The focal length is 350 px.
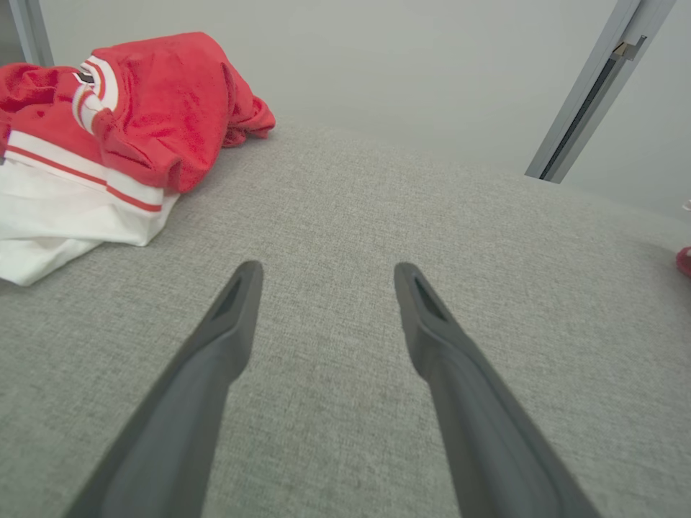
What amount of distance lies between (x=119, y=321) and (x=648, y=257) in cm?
34.8

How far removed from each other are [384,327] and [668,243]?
0.914ft

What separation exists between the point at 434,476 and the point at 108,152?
216 mm

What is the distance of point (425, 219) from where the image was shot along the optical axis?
0.247 meters

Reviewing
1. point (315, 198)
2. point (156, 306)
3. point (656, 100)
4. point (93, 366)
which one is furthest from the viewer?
point (656, 100)

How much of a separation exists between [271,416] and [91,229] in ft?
0.443

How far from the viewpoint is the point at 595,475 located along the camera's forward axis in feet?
0.448

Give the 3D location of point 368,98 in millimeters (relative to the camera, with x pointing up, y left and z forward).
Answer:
(290, -42, 626)

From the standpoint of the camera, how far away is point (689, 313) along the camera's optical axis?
216 mm

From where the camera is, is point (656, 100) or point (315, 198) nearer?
point (315, 198)

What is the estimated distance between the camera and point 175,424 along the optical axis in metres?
0.061

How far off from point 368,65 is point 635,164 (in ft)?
1.633

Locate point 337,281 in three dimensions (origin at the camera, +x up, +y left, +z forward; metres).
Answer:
(-0.012, 0.004, 0.190)

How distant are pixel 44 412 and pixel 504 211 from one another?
0.295 metres

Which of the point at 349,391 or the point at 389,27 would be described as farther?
the point at 389,27

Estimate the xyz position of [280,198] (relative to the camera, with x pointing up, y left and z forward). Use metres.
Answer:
(0.041, 0.045, 0.240)

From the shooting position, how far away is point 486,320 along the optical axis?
0.184m

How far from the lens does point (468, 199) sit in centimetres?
28.4

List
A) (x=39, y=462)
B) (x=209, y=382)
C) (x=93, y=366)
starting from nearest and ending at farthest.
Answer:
(x=209, y=382) → (x=39, y=462) → (x=93, y=366)

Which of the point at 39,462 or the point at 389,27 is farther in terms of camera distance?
the point at 389,27

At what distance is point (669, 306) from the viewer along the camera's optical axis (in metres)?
0.218

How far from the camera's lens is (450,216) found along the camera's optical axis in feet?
0.840

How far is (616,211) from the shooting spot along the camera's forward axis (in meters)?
0.320
